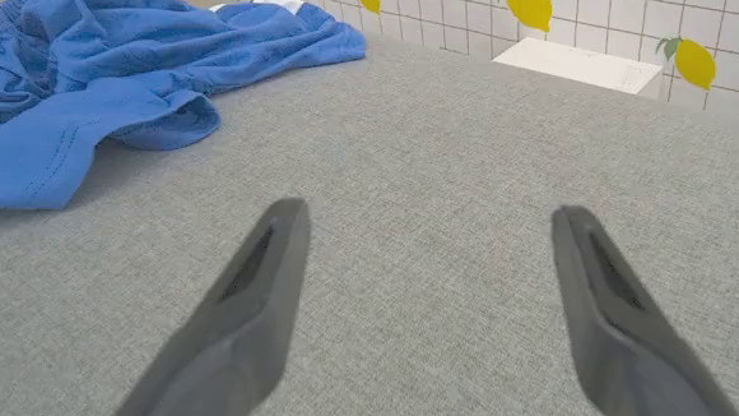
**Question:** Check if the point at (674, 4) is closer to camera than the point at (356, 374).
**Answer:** No.

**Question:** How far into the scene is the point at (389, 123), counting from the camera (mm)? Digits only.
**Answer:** 347

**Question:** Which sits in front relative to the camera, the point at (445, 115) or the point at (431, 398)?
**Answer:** point at (431, 398)

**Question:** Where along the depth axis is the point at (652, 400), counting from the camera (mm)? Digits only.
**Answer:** 73

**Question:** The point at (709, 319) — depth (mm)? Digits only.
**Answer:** 211

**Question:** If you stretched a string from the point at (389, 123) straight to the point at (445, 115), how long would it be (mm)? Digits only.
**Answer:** 32

